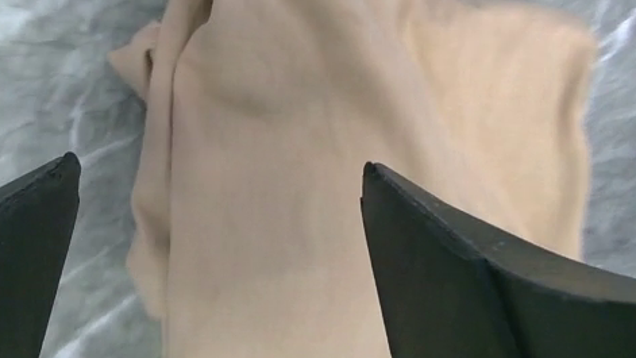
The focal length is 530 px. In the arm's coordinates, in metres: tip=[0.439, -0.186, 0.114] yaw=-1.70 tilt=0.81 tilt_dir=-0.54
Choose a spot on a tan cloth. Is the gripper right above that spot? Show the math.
Tan cloth: at (285, 72)
Going straight down, the gripper lands at: (155, 125)
Error right in the picture ≈ 0.052 m
Error up in the picture ≈ 0.022 m
Picture right, in the arm's axes = (cos(yaw), sin(yaw)) = (cos(-1.70), sin(-1.70)) = (-0.129, -0.992)
Picture up, in the arm's axes = (-sin(yaw), cos(yaw)) = (0.992, -0.129)
Move = error right × picture right + error up × picture up = 0.052 × (-0.129, -0.992) + 0.022 × (0.992, -0.129) = (0.015, -0.054) m
New position = tip + move = (0.439, -0.186) + (0.015, -0.054) = (0.454, -0.240) m
Distance to move = √(0.015² + (-0.054)²) = 0.056 m
Lined up (within 0.02 m)? 0.056 ≥ 0.02, so no
